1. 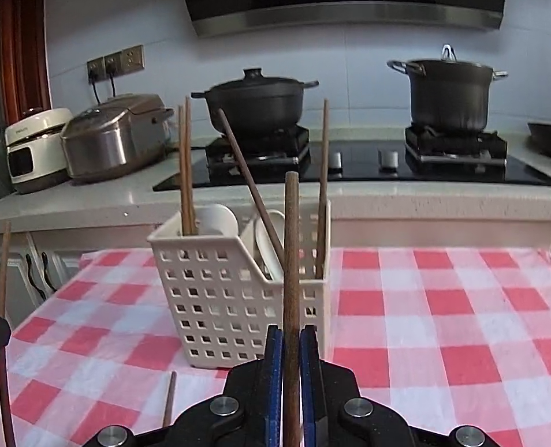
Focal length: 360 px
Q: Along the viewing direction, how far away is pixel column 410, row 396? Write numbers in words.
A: twenty-seven centimetres
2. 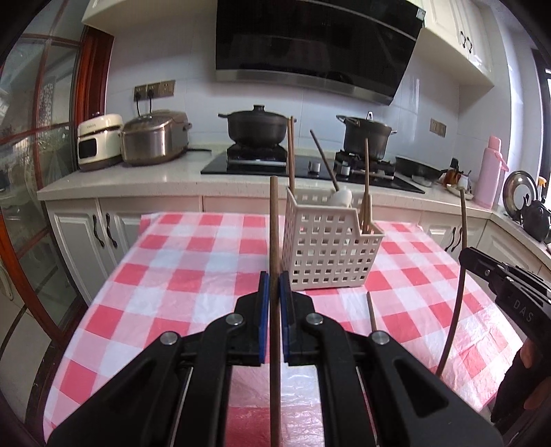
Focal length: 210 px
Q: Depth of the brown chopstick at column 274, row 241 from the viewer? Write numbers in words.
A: fifteen centimetres
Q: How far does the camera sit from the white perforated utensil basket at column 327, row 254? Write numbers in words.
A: thirty centimetres
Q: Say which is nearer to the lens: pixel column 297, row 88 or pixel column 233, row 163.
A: pixel column 233, row 163
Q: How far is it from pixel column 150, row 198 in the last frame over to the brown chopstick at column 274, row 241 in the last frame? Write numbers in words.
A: fifty-three centimetres
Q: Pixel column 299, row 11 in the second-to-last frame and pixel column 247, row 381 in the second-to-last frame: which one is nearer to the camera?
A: pixel column 247, row 381 in the second-to-last frame
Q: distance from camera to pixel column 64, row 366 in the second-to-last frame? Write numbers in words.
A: thirty-five centimetres
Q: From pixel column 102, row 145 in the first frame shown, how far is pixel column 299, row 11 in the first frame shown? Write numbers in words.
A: sixty-four centimetres
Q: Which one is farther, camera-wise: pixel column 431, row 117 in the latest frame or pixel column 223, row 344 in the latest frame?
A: pixel column 431, row 117 in the latest frame
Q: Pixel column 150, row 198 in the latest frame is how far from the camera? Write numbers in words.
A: fifty-three centimetres
